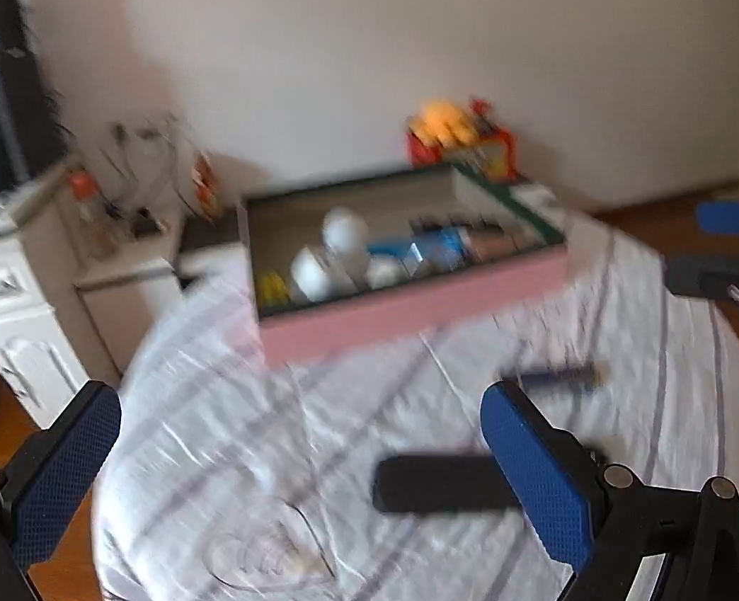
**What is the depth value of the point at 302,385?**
approximately 31.7 centimetres

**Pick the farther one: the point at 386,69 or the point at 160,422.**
the point at 386,69

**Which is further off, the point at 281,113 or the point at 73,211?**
the point at 281,113

